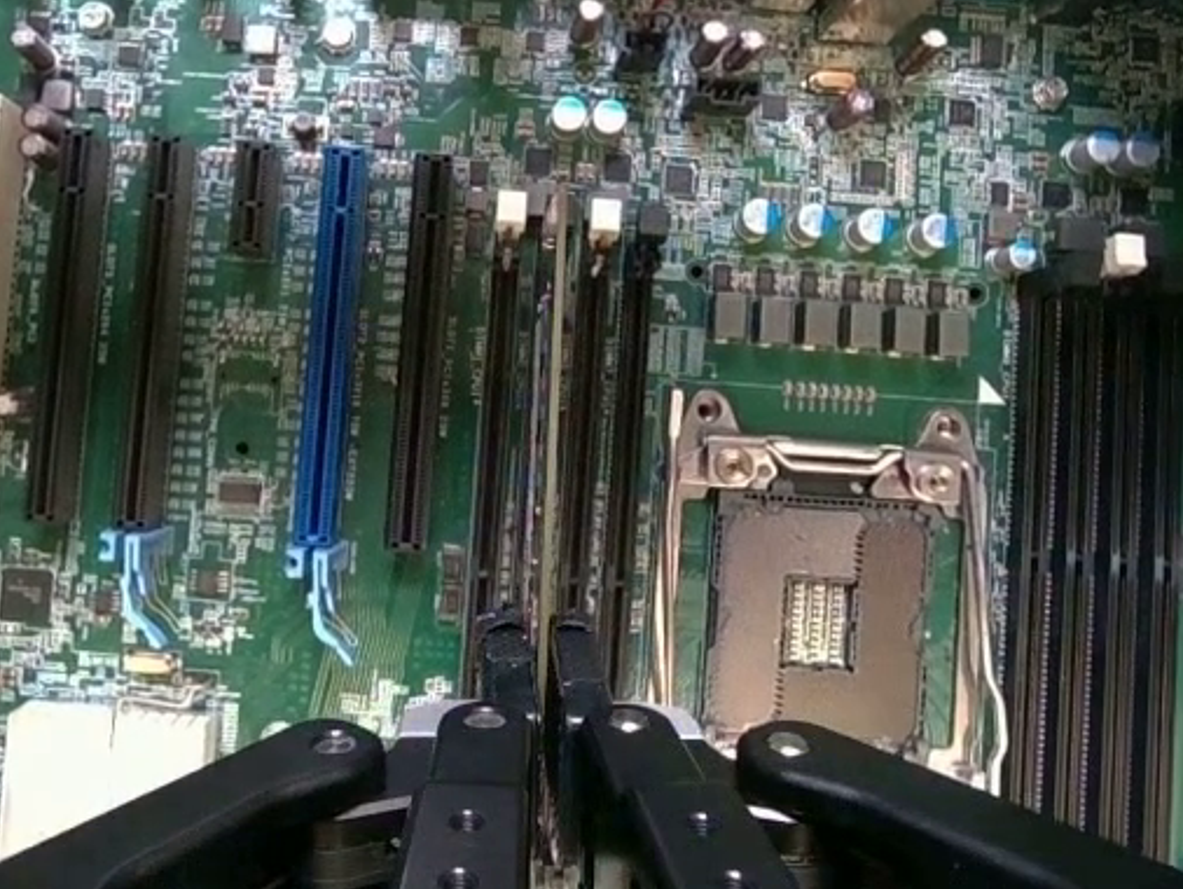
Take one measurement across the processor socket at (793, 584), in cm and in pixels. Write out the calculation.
True size ≈ 7.5 cm
Edges: (656, 572), (987, 601)
Apparent size = √((987 - 656)² + (601 - 572)²) = 332 px
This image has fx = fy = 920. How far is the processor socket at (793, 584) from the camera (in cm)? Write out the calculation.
Depth = focal length × true size / apparent size = 920 × 7.5 / 332 = 20.8 cm
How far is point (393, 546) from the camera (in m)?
0.206
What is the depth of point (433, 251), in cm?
20.9
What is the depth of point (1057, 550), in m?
0.210
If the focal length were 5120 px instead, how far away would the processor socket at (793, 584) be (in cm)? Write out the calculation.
Depth = focal length × true size / apparent size = 5120 × 7.5 / 332 = 115.7 cm
